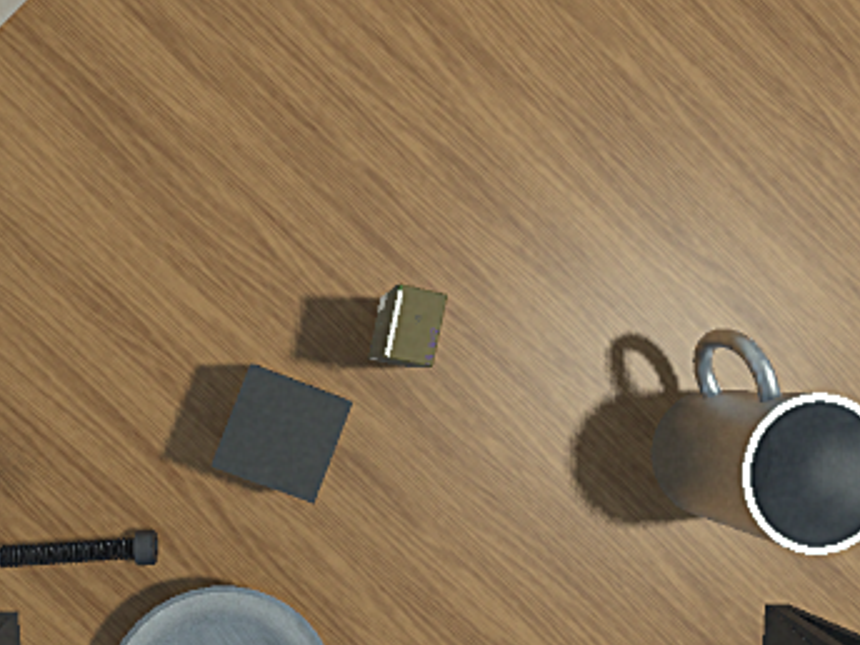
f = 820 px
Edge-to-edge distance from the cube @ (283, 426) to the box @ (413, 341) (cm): 2.5 cm
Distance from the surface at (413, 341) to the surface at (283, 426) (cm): 7.6 cm
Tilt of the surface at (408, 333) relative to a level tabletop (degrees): 0 deg
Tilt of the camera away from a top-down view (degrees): 10 deg
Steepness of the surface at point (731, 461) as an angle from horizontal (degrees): 90 deg
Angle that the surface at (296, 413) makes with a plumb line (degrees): 90 deg
